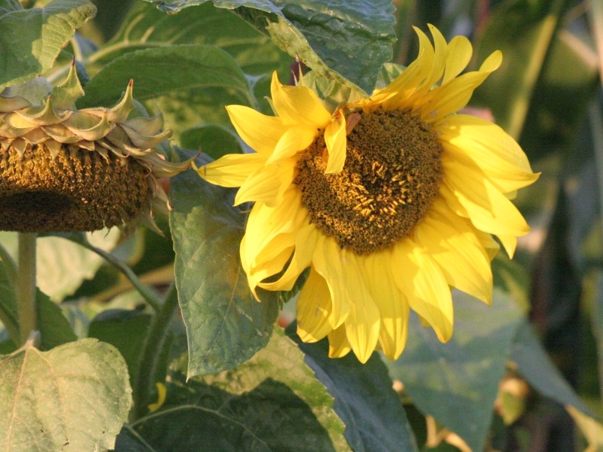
What's the distance to the sunflower disc florets located at (34, 164) from the camera position? [centimeters]
79.2 centimeters
i need the depth for the green leaf located at (214, 278)
[centimeters]
80.8 centimeters
Find the distance between the green leaf located at (214, 278) and the spot at pixel (193, 141). [centimeters]
18.0 centimeters
Give the 3D distance separating the sunflower disc florets located at (34, 164) and the brown seed center located at (373, 181). [centimeters]
21.7 centimeters
